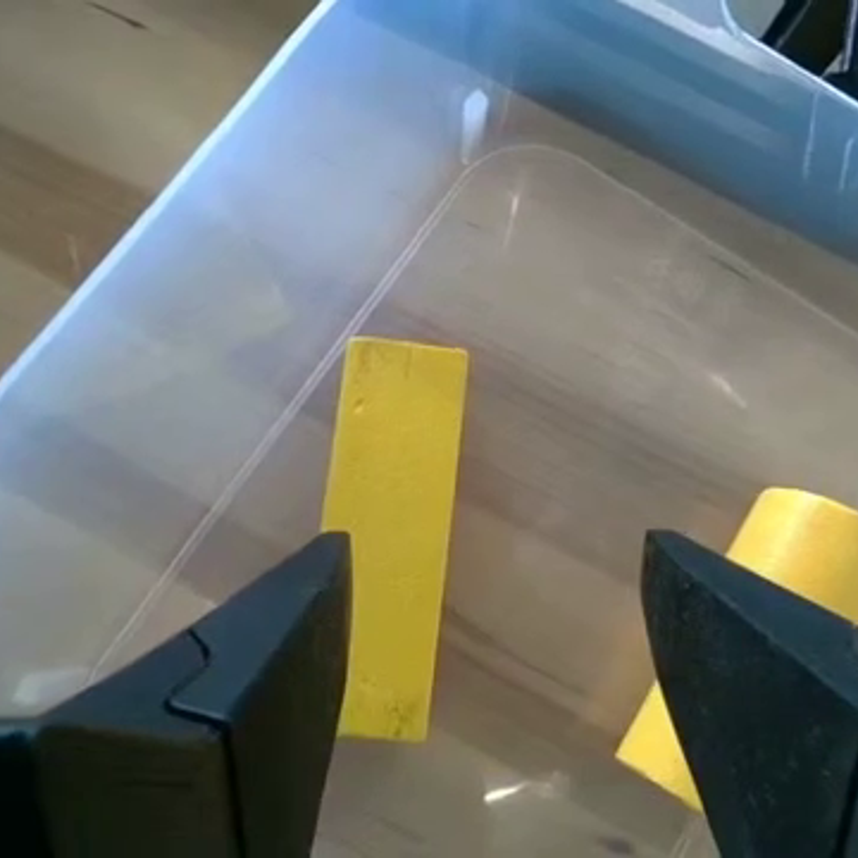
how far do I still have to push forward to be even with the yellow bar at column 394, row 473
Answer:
About 1.7 in, forward only.
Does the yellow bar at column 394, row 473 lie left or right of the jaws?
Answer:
Should be left.
